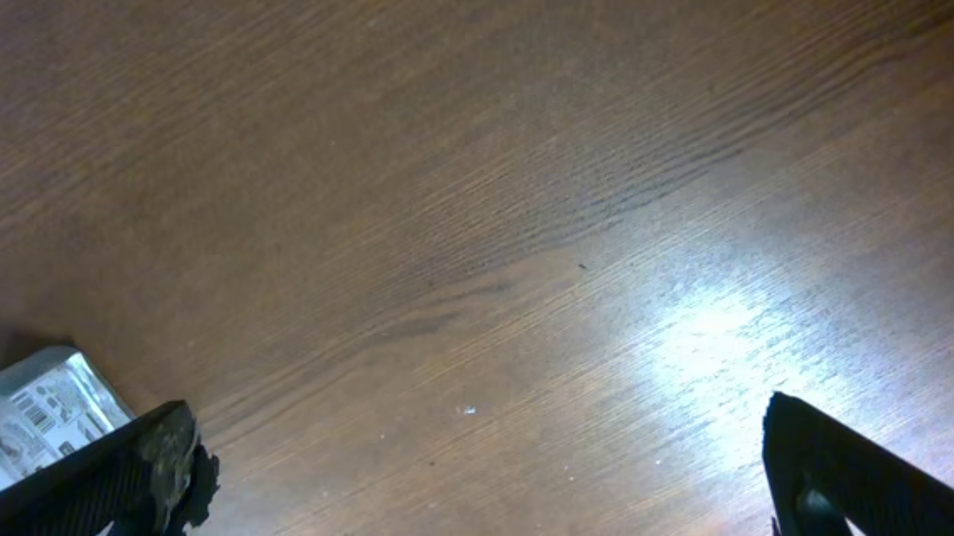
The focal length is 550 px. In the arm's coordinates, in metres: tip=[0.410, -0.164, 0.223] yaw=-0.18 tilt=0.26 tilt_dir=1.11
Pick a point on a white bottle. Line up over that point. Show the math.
White bottle: pixel (14, 422)
Spot straight below the gripper: (433, 221)
Offset right in the picture ≈ -0.197 m
Offset up in the picture ≈ -0.082 m
Picture right, in the arm's axes = (cos(yaw), sin(yaw)) = (cos(-0.18), sin(-0.18)) = (0.984, -0.179)
Picture up, in the arm's axes = (-sin(yaw), cos(yaw)) = (0.179, 0.984)
Move = offset right × picture right + offset up × picture up = -0.197 × (0.984, -0.179) + (-0.082) × (0.179, 0.984) = (-0.209, -0.045) m
New position = tip + move = (0.410, -0.164) + (-0.209, -0.045) = (0.201, -0.209) m
Length of the move = √((-0.209)² + (-0.045)²) = 0.214 m
Lined up before the move (within 0.02 m)? 0.214 ≥ 0.02, so no
